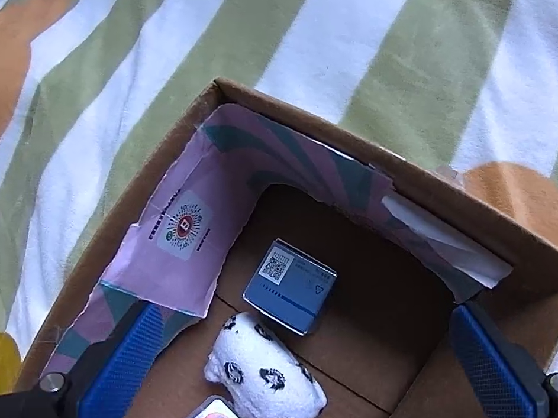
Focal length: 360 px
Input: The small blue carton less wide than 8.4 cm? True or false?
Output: True
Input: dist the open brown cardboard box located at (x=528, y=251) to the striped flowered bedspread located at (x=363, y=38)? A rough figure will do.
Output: 18 cm
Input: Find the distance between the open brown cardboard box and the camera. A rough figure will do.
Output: 11 cm
